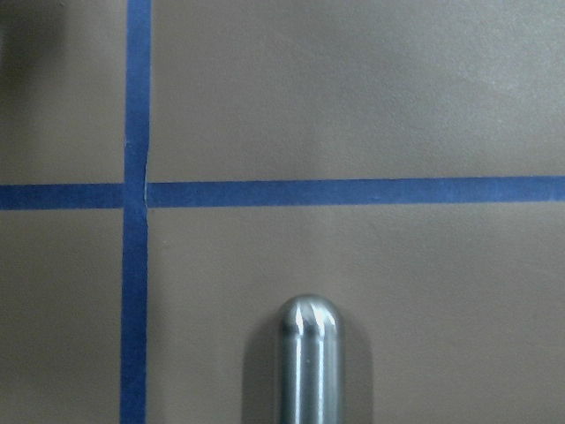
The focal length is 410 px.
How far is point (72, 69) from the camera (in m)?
0.162
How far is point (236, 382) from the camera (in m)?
0.151
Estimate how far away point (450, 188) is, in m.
0.156
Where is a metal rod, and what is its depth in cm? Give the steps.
Location: (311, 331)
Edge pixels: (278, 359), (342, 359)
Size in pixels = 342 − 278 = 64 px
Physical size ≈ 2.2 cm
Depth = focal length × physical size / size in pixels = 410 × 2.2 / 64 = 14.1 cm
